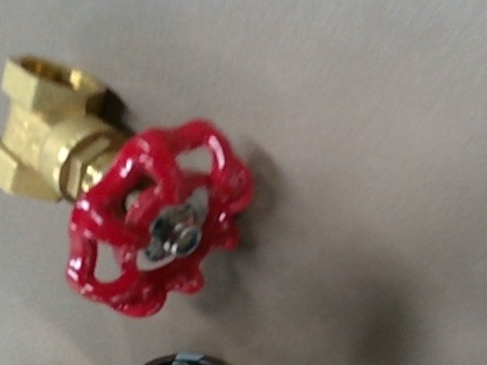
[request] Does the red valve measure less than 7cm from side to side? (yes/no)
[reply] yes
